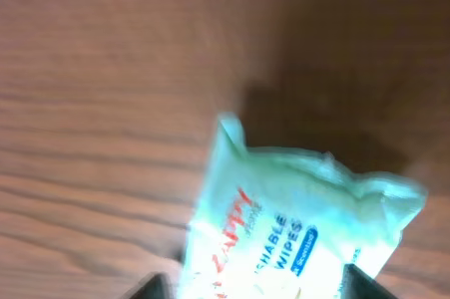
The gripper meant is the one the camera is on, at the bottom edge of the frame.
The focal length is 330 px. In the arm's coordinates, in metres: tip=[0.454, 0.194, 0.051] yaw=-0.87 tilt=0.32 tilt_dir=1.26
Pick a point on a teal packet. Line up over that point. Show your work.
Teal packet: at (294, 218)
Going straight down, the gripper lands at: (256, 268)
Gap right in the picture ≈ 0.013 m
Gap up in the picture ≈ 0.019 m
Picture right, in the arm's axes = (cos(yaw), sin(yaw)) = (cos(-0.87), sin(-0.87)) = (0.645, -0.764)
Picture up, in the arm's axes = (-sin(yaw), cos(yaw)) = (0.764, 0.645)
Move = gap right * picture right + gap up * picture up = 0.013 * (0.645, -0.764) + 0.019 * (0.764, 0.645) = (0.023, 0.002) m
Target = tip + move = (0.454, 0.194) + (0.023, 0.002) = (0.477, 0.196) m
Distance to move = sqrt(0.023^2 + 0.002^2) = 0.023 m
Lined up to begin with (within 0.02 m)? 0.023 >= 0.02, so no
